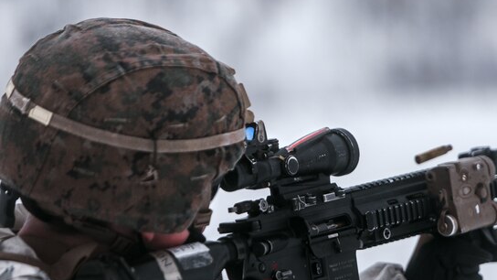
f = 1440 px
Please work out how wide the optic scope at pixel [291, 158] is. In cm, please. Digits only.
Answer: 6.2
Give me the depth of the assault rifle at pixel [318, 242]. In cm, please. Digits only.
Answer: 141.5
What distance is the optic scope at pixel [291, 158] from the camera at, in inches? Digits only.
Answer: 54.1
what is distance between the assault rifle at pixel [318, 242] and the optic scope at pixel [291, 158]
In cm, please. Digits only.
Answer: 9.4
